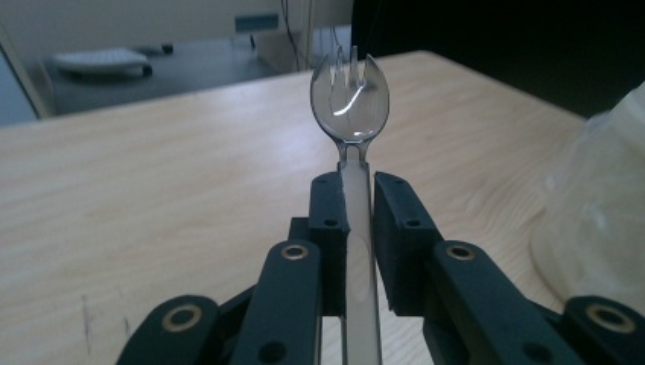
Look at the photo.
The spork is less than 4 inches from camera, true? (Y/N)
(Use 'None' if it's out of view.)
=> N
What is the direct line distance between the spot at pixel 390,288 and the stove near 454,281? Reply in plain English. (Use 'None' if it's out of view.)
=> None
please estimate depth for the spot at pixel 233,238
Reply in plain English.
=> Roughly 10.7 inches from the viewpoint.
